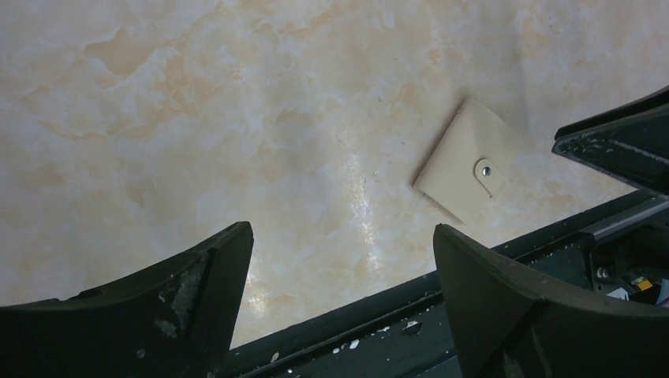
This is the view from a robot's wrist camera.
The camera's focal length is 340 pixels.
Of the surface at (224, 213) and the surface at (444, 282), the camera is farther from the surface at (224, 213).
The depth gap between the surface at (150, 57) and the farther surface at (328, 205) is 5.7 centimeters.
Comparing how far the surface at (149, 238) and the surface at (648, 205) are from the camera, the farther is the surface at (648, 205).
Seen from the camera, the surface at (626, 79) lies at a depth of 42.0 centimeters.
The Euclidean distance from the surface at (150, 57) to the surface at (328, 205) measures 17.7 centimeters.
